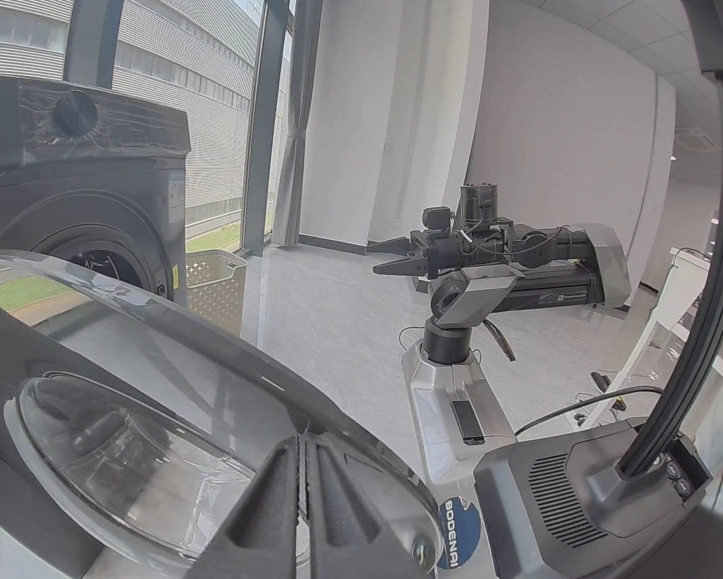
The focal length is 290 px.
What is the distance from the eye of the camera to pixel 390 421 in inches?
38.21

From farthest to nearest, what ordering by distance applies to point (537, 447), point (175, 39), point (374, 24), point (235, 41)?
point (374, 24), point (235, 41), point (175, 39), point (537, 447)

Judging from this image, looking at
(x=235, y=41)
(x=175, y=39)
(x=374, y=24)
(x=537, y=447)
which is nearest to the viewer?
(x=537, y=447)

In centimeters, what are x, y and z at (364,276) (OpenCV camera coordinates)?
(2.9, -10.2, 231.5)

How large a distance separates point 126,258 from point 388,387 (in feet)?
3.316

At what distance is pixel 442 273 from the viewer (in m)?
0.450

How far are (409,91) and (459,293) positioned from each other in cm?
255.4

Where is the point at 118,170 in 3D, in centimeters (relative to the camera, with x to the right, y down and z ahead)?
(-35.9, -18.5, 31.6)

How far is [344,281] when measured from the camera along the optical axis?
212.2 cm

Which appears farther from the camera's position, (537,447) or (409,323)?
(409,323)

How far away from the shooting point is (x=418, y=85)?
7.412 ft

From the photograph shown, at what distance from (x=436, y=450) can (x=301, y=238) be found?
263.2 cm

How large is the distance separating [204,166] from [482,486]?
1765 millimetres

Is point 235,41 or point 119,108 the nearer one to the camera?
point 119,108

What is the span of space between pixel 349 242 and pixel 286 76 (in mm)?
1623

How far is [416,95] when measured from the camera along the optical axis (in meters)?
2.297

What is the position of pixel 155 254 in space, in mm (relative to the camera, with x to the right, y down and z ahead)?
(-401, -69, 473)

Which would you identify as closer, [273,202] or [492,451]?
[492,451]

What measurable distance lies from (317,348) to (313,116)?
6.949 ft

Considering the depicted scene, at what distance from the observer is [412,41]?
2.088 metres

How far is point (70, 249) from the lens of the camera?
0.863 feet

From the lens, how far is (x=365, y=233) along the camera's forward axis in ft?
9.176

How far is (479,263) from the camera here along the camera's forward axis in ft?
1.497
